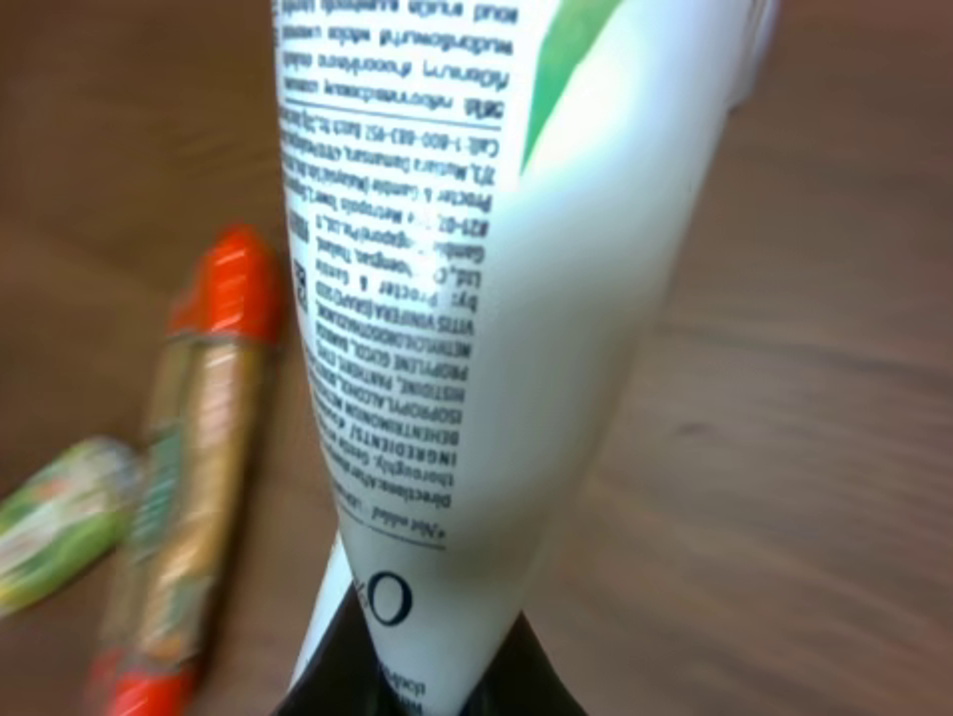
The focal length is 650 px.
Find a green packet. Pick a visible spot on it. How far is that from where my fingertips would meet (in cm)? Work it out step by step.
Where the fingertips would meet: pixel (428, 595), depth ≈ 9.5 cm
Green packet: pixel (60, 521), depth ≈ 39.9 cm
Ahead = object depth - fingertip depth = 39.9 - 9.5 = 30.4 cm
Right of the fingertips ≈ -22.8 cm
Down from the fingertips ≈ 6.7 cm
Straight-line distance = √(ahead² + right² + down²) = √(30.4² + (-22.8)² + 6.7²) = 38.6 cm
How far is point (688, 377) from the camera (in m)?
0.357
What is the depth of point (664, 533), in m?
0.344
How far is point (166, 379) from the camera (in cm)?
39.2
